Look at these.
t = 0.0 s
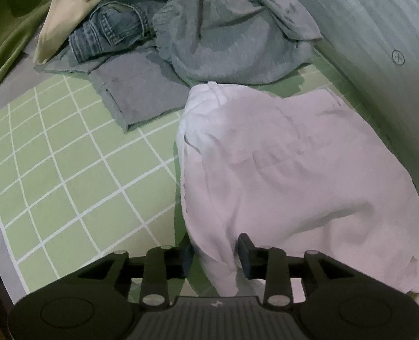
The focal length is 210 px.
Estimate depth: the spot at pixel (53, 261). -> roughly 129 millimeters
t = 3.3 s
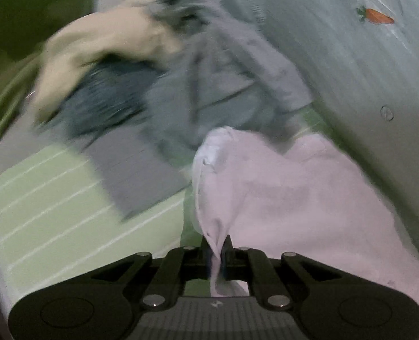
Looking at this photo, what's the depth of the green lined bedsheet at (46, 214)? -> roughly 185 millimeters
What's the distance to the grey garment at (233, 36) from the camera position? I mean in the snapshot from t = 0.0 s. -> roughly 225 millimeters
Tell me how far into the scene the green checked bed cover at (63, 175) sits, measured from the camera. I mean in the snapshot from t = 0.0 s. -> roughly 164 millimeters
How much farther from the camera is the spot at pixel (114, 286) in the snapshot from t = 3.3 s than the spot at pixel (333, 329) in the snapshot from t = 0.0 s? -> 23 millimeters
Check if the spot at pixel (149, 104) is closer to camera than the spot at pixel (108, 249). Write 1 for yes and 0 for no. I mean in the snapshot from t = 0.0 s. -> 0
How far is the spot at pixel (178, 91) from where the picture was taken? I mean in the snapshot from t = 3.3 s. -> roughly 228 millimeters
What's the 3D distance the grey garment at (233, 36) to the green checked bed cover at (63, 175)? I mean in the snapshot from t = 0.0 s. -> roughly 248 millimeters
